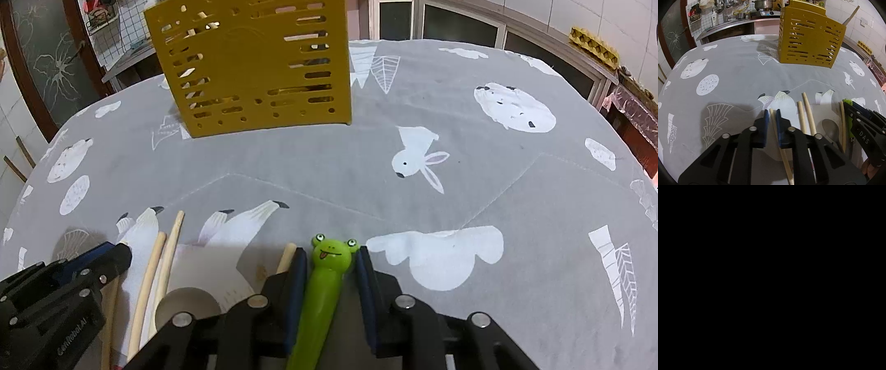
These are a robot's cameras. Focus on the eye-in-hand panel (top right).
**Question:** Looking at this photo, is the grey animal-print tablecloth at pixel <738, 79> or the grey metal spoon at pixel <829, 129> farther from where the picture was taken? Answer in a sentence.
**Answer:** Of the grey animal-print tablecloth at pixel <738, 79> and the grey metal spoon at pixel <829, 129>, the one sitting further away is the grey animal-print tablecloth.

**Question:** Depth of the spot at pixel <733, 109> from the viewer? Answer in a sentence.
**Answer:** The z-distance from the camera to the spot at pixel <733, 109> is 12.5cm.

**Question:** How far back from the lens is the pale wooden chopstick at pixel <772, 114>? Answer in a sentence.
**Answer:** The pale wooden chopstick at pixel <772, 114> is at a depth of 12.4cm.

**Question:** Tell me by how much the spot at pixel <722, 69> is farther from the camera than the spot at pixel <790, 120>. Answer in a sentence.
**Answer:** From the camera, the spot at pixel <722, 69> is more distant than the spot at pixel <790, 120> by 6.0cm.

